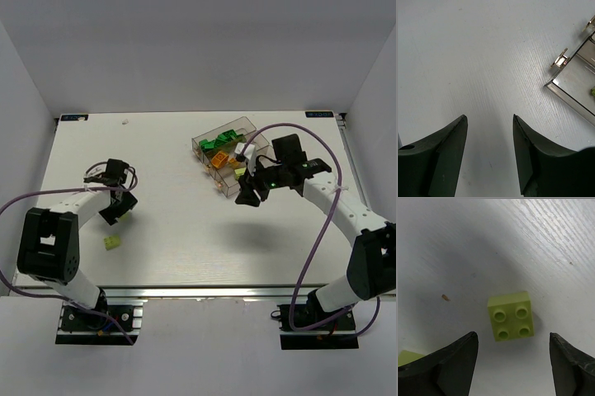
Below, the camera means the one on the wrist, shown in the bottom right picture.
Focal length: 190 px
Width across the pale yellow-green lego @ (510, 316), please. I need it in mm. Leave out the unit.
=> 31
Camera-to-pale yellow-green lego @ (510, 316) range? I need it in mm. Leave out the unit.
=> 139
